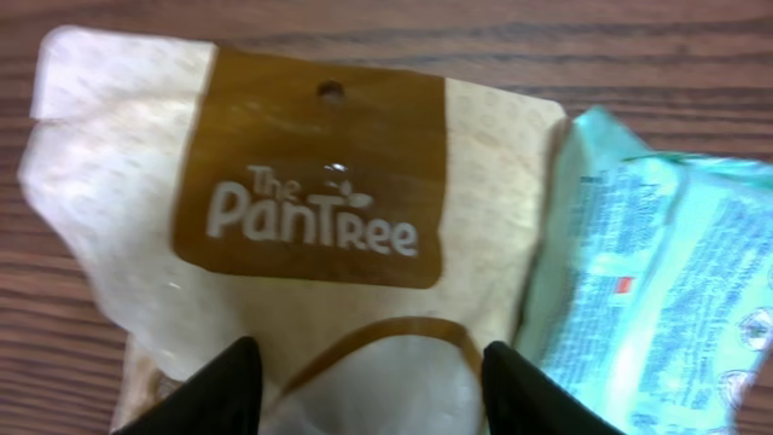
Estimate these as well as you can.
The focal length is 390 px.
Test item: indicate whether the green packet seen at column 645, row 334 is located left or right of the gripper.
From what I can see, right.
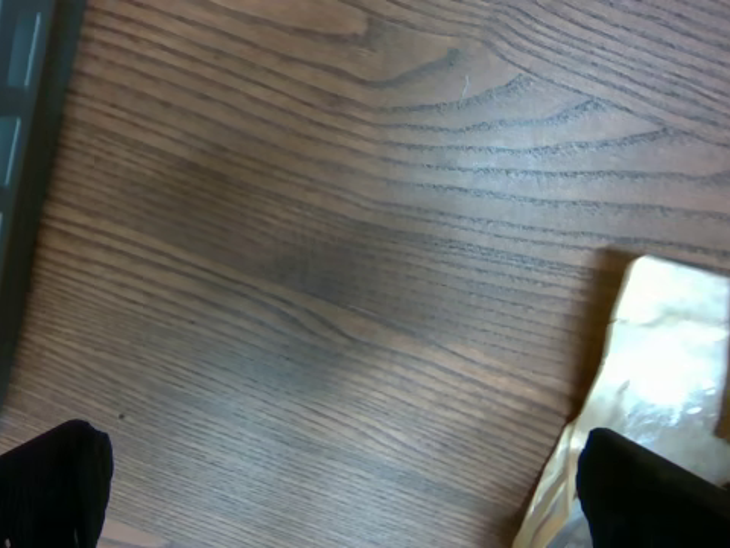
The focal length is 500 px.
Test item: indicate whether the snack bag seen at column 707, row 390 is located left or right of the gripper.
From what I can see, right.
